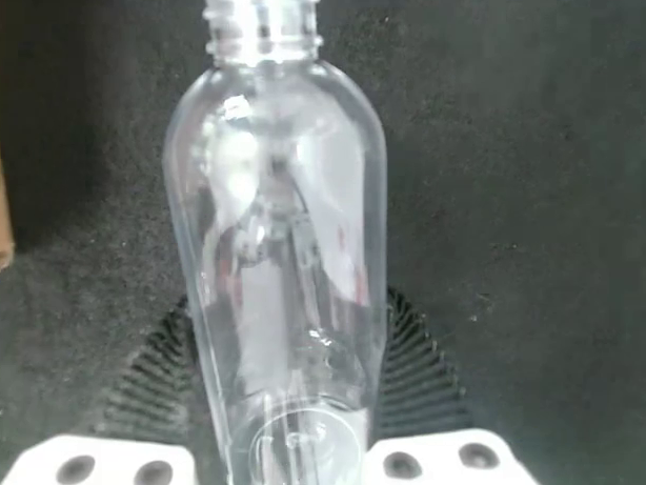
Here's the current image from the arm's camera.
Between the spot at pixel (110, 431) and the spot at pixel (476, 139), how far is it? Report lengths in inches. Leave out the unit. 4.7
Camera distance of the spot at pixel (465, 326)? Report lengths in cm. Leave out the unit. 15.3
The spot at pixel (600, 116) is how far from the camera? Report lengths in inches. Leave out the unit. 5.5
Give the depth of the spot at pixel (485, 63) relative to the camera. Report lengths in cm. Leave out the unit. 13.5
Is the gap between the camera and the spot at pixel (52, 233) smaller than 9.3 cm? No
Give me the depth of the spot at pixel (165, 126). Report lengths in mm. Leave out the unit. 136
